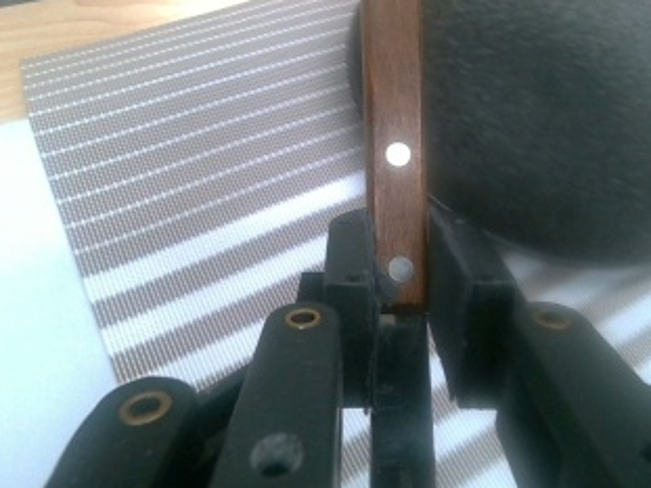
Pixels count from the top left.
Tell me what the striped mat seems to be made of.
The striped mat seems to be made of a woven synthetic material.
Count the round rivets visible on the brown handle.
There are two round rivets visible on the brown handle.
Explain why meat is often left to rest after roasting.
Resting lets the juices settle back into the meat so it stays moist when cut.
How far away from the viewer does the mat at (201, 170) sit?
about 21.3 centimetres
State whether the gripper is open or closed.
The gripper is closed around the end of the brown handle.
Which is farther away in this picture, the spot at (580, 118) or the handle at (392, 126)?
the spot at (580, 118)
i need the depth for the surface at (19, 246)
about 19.1 centimetres
